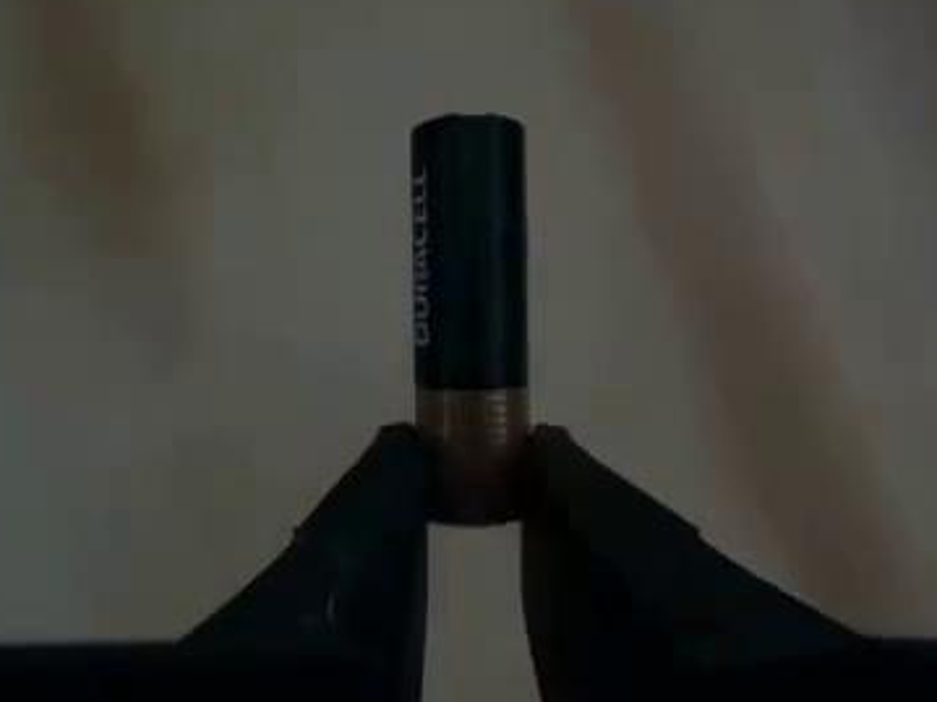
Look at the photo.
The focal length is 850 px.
| the black-and-copper battery size along longest axis | 2 in |
